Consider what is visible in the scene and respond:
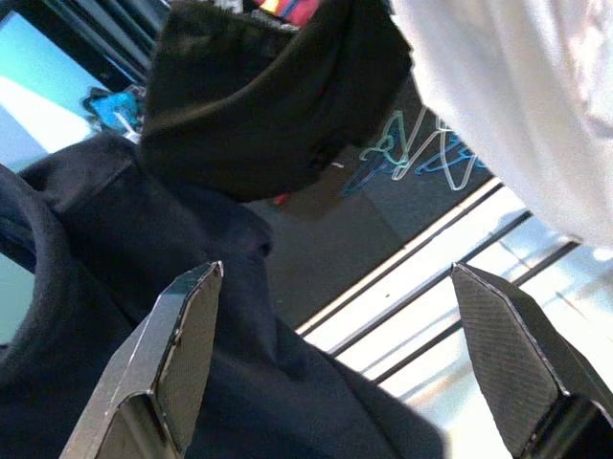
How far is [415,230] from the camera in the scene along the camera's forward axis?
3.382 feet

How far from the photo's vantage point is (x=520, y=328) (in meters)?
0.077

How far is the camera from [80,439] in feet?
0.202

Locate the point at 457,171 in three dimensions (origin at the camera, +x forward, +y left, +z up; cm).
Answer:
(105.4, -40.6, 13.7)

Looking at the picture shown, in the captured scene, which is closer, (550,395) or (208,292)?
(550,395)

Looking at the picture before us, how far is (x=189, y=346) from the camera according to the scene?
0.263 feet

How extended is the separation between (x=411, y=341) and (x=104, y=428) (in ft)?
2.850

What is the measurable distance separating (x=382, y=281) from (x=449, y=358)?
261 mm

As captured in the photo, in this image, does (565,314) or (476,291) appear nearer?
(476,291)

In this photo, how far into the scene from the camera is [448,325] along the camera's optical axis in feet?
2.719

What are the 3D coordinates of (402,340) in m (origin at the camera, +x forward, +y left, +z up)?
(0.867, -0.212, -0.268)

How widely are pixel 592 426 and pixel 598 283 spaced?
0.802 m

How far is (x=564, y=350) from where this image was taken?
0.234 feet

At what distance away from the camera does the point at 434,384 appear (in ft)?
2.570

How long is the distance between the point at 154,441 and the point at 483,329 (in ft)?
0.247

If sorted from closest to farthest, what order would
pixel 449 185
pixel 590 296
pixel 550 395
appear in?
pixel 550 395 < pixel 590 296 < pixel 449 185

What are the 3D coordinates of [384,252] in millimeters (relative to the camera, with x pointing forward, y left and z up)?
(1058, -209, -85)

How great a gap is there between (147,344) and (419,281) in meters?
0.909

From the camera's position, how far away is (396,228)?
1078 mm

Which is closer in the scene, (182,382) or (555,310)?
(182,382)

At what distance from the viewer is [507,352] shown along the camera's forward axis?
8.1cm

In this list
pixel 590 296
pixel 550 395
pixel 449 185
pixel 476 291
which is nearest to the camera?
pixel 550 395

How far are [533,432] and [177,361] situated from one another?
68mm
